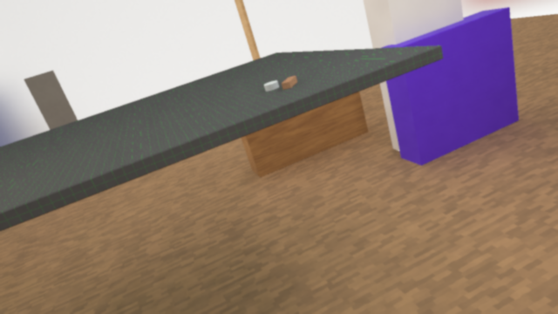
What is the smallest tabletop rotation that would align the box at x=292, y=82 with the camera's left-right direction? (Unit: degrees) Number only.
71

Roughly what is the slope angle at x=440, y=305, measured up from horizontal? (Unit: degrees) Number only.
0

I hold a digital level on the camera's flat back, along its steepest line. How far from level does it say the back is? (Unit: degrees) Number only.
70

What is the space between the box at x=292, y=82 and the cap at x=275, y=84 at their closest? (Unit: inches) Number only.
1.1

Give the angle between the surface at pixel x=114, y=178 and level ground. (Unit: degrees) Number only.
90

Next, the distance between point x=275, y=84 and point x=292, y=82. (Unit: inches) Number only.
2.1

